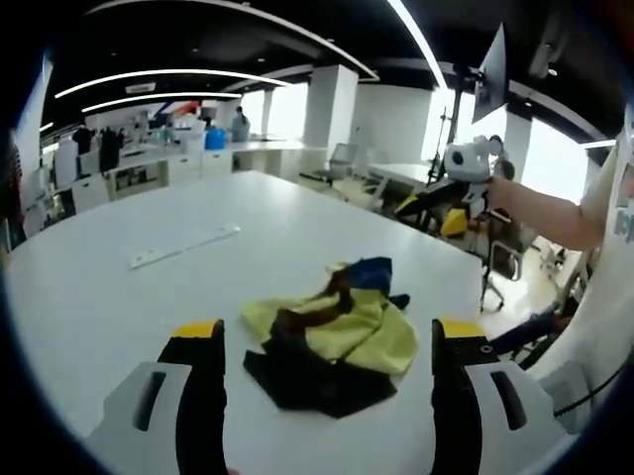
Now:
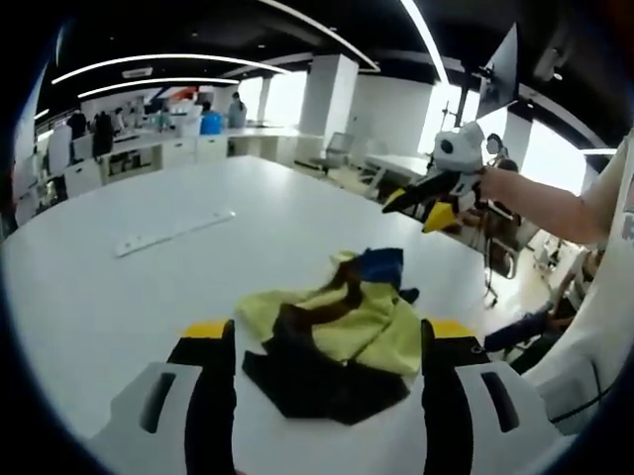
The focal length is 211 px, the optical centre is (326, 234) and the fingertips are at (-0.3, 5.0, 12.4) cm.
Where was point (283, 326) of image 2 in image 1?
[279, 329]
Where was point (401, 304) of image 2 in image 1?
[391, 309]
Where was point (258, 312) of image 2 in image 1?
[257, 317]
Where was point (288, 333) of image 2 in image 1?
[283, 335]
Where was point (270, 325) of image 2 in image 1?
[268, 328]
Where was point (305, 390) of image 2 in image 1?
[298, 385]
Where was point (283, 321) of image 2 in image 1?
[279, 324]
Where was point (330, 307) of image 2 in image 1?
[321, 312]
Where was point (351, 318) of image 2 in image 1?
[341, 322]
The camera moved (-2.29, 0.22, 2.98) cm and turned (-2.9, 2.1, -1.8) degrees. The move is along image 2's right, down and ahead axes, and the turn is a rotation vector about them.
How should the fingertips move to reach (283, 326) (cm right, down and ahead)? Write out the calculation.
In image 1: (279, 329)
Lens distortion: too large to triangulate
Depth by eye ~ 20.6 cm
Right of the camera ~ -4.5 cm
Down from the camera ~ 9.8 cm
Offset = (right, down, depth) - fingertips = (-4.5, 9.8, 20.6) - (-0.3, 5.0, 12.4) = (-4.2, 4.8, 8.2) cm
Would closing now pinch that exact spot? no
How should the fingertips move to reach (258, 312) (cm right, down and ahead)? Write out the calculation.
In image 1: (257, 317)
Lens distortion: too large to triangulate
Depth by eye ~ 22.8 cm
Right of the camera ~ -8.0 cm
Down from the camera ~ 9.2 cm
Offset = (right, down, depth) - fingertips = (-8.0, 9.2, 22.8) - (-0.3, 5.0, 12.4) = (-7.7, 4.2, 10.4) cm
Would closing now pinch that exact spot? no
